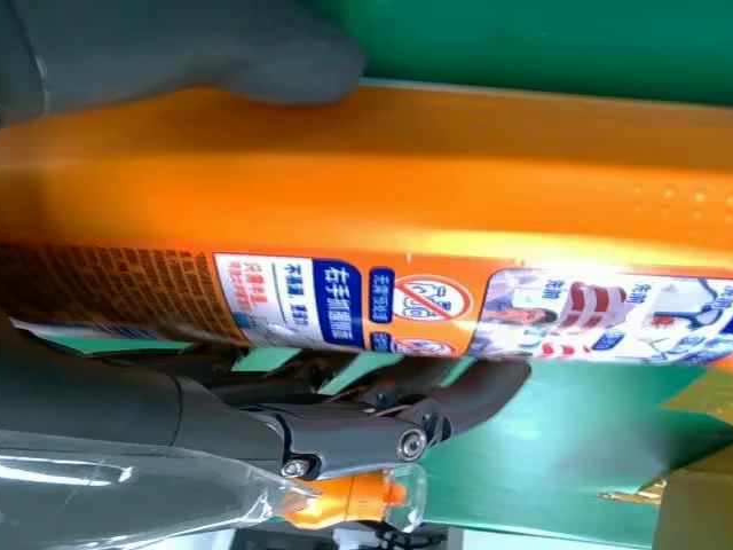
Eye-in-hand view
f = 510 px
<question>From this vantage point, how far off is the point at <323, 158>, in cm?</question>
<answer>~9.6 cm.</answer>
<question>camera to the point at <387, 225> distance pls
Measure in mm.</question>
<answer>~99 mm.</answer>
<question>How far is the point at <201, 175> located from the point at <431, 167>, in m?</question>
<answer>~0.044 m.</answer>
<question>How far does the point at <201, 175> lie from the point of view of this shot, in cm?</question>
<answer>~9.9 cm.</answer>
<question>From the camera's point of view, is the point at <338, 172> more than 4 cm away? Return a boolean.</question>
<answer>True</answer>
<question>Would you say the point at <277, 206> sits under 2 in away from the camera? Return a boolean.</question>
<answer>False</answer>
